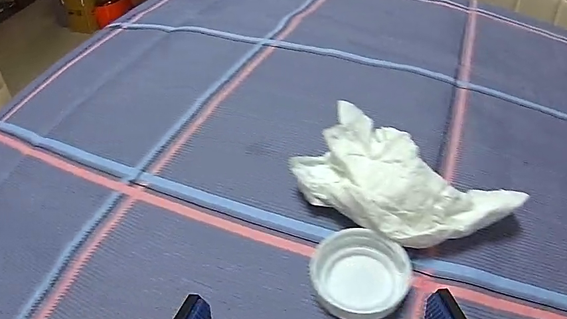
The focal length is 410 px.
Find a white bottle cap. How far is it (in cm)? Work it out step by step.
Pixel: (362, 284)
Opposite edges: (315, 252), (403, 300)
Span in the image = √((403 - 315)² + (300 - 252)²) = 100 px
Physical span ≈ 4.0 cm
Distance from the camera = focal length · physical span / span in the image = 410 · 4.0 / 100 = 16.4 cm
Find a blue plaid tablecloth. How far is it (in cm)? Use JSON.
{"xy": [252, 114], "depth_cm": 24.3}
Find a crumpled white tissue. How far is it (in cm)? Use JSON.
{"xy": [402, 177], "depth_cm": 17.1}
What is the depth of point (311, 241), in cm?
18.2
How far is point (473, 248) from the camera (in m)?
0.181
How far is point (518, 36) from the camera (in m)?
0.347
